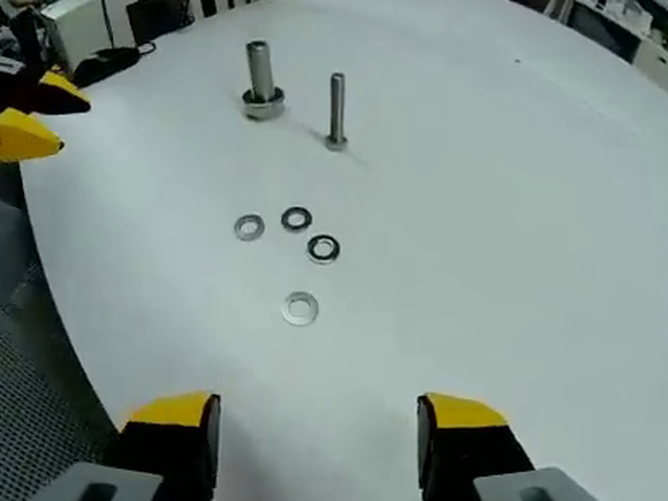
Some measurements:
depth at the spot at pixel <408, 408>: 14.9 centimeters.
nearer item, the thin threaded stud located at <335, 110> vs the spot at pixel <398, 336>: The spot at pixel <398, 336>.
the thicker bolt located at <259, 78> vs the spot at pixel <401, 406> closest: The spot at pixel <401, 406>.
